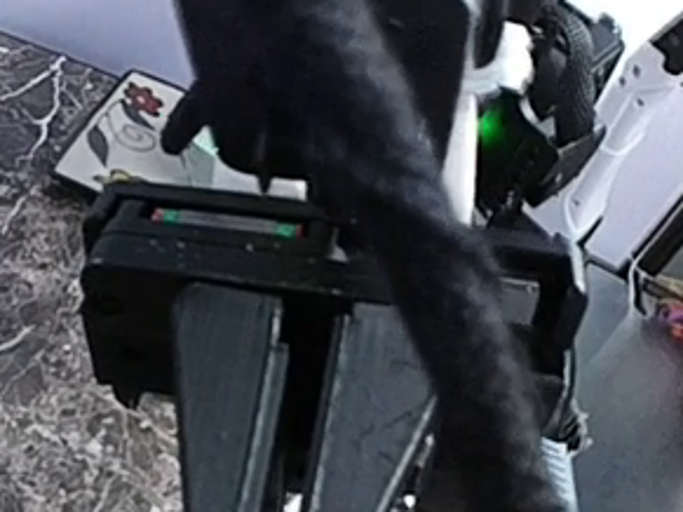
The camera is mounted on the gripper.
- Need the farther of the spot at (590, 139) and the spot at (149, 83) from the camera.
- Probably the spot at (149, 83).
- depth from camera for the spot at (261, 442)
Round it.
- Close to 5 inches.
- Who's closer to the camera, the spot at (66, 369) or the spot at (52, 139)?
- The spot at (66, 369) is closest.
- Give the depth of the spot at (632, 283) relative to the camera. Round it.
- Its depth is about 38 inches.
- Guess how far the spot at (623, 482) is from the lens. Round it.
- The spot at (623, 482) sits about 26 inches away.
